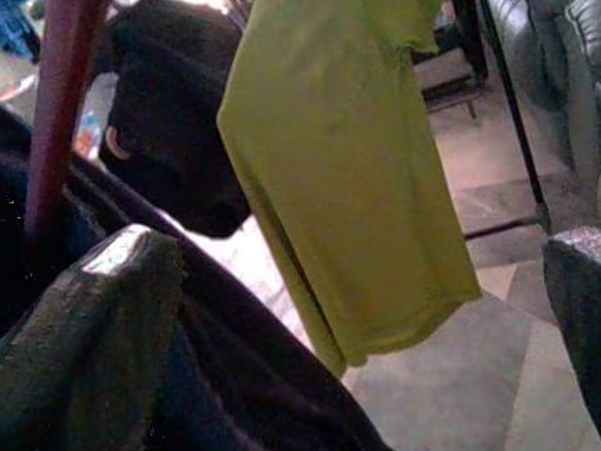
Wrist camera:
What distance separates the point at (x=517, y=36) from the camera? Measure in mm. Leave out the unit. 996
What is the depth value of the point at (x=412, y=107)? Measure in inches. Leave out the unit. 29.7
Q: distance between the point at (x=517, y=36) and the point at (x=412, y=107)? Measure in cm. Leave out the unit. 38.9
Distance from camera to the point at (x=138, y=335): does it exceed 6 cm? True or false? True
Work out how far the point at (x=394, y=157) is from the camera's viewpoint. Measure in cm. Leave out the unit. 74.2
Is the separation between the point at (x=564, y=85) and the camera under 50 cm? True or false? False
